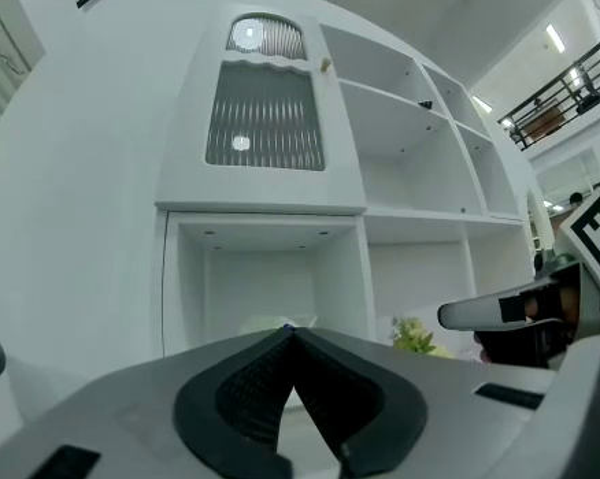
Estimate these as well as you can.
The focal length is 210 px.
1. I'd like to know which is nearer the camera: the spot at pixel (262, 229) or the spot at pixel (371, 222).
the spot at pixel (262, 229)
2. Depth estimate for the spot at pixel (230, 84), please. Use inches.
about 11.6 in
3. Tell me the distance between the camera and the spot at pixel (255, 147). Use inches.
about 11.0 in
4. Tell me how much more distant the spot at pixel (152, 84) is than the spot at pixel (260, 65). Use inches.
about 7.2 in
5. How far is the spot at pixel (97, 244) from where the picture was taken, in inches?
about 14.8 in
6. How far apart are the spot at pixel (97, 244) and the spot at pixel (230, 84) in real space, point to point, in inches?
about 18.8 in
